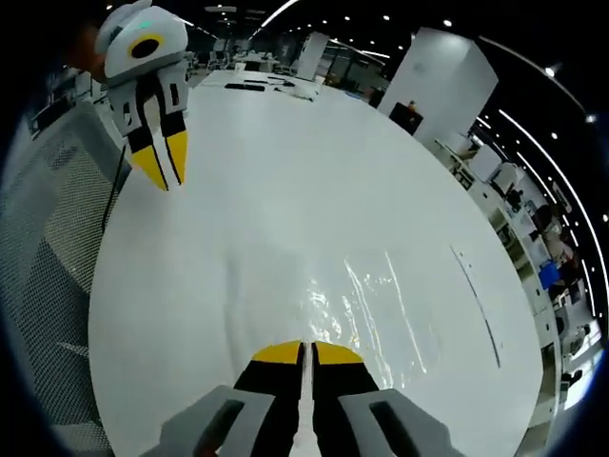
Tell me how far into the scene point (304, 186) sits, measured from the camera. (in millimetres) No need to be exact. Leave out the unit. 293
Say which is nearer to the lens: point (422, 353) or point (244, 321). point (244, 321)
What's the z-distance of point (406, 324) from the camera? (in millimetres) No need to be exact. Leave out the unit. 204
